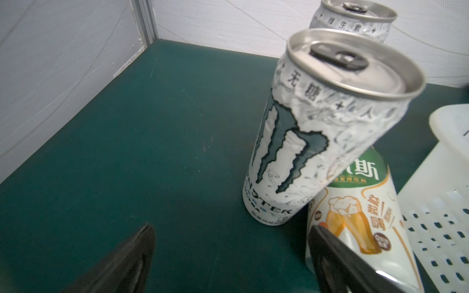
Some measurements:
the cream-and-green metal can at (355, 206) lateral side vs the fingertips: Right.
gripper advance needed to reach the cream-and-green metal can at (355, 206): 0.9 in.
